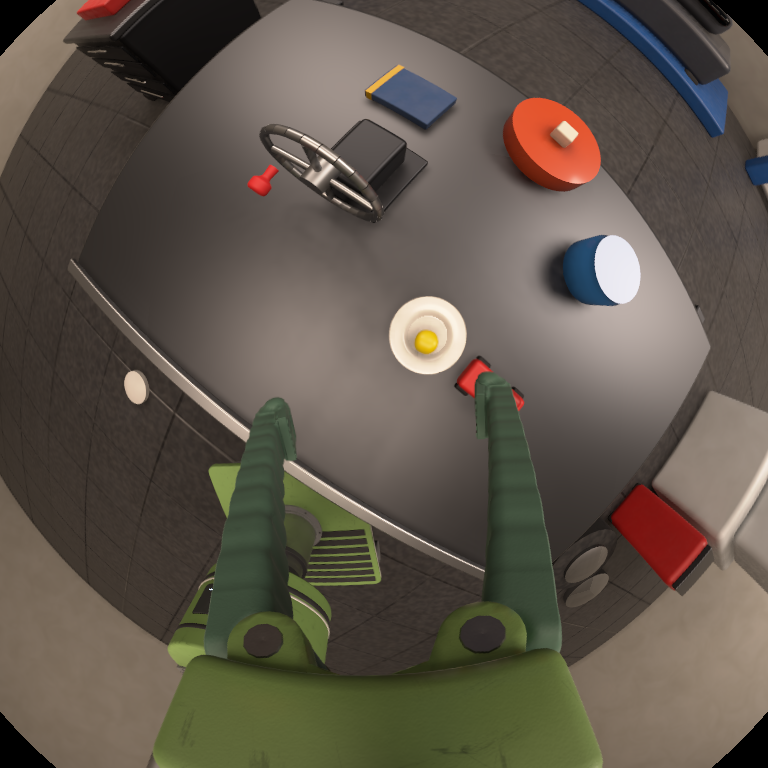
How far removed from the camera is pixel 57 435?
4.649ft

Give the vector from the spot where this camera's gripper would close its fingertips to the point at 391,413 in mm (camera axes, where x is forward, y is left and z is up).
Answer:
(262, -13, -29)

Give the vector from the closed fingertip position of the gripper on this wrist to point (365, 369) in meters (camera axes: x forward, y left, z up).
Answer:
(0.244, 0.028, 0.042)

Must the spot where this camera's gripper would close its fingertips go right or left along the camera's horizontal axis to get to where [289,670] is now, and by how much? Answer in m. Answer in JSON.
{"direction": "left", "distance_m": 0.017}

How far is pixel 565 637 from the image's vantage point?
6.719ft

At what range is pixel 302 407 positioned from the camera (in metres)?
0.491

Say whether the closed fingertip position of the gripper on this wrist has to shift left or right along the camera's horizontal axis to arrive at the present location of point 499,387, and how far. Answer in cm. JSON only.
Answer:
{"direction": "right", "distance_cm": 8.1}

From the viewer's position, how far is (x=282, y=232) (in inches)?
16.58

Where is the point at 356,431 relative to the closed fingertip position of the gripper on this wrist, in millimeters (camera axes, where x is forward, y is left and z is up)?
(269, 45, -60)

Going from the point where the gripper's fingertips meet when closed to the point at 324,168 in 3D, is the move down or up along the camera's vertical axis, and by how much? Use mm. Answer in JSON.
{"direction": "up", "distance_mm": 263}

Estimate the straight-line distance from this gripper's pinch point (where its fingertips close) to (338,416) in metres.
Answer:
0.275

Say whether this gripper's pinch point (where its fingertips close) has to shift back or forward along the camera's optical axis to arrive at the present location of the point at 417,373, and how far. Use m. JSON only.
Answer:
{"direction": "forward", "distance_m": 0.246}

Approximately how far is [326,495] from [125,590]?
11.878 feet

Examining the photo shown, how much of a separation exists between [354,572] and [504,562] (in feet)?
3.713

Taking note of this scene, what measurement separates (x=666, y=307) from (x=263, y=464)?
0.773 meters

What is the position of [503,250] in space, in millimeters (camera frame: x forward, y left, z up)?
(431, -192, 214)

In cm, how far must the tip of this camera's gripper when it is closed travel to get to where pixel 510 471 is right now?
13.9

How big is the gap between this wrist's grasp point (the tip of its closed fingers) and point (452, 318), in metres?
0.266

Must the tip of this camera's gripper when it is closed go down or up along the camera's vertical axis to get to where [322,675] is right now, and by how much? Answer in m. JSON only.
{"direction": "down", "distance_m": 0.029}

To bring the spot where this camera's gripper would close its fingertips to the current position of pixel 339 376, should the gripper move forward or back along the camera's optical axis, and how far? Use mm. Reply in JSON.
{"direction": "forward", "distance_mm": 246}
